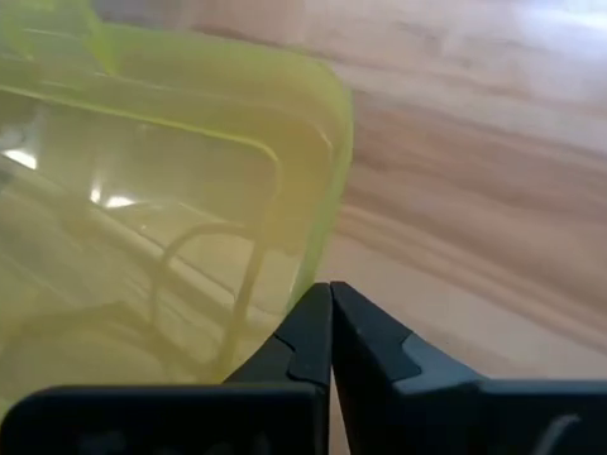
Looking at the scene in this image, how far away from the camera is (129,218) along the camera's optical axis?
16.2 cm

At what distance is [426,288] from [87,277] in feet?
0.410

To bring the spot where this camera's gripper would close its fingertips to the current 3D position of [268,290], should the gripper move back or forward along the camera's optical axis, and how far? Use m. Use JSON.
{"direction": "forward", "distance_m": 0.031}

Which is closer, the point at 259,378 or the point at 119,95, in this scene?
the point at 259,378

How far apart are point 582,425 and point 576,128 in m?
0.139

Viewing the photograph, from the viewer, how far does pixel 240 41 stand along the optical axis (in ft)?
0.629

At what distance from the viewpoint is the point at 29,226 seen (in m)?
0.170

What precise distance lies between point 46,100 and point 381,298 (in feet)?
0.606

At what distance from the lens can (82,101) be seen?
7.51 inches

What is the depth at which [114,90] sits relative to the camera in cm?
19.0

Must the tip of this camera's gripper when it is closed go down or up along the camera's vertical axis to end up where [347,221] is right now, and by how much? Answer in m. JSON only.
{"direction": "up", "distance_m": 0.021}

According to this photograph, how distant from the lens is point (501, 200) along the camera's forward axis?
0.460ft

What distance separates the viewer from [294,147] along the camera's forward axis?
0.519ft

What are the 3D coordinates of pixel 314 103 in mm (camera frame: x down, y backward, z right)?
(-50, -164, 4)

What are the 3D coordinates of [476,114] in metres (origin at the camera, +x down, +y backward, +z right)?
(-0.042, -0.154, 0.064)

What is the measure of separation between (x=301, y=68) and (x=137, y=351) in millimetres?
129

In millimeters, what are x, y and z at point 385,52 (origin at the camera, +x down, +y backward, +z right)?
(-74, -173, 34)

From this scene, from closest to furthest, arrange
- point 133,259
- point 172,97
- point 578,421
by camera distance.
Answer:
point 578,421 < point 133,259 < point 172,97

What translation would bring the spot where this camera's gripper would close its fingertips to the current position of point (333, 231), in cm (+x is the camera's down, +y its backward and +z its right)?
(-1.7, -3.8, 0.3)

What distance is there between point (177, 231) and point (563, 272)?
13.1 cm

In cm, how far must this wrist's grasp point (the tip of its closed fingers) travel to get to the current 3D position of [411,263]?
4.1

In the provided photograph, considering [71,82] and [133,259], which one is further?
[71,82]

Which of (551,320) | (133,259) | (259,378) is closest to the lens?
(259,378)

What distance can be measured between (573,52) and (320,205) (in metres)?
0.112

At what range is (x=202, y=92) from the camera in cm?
17.8

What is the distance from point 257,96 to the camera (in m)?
0.170
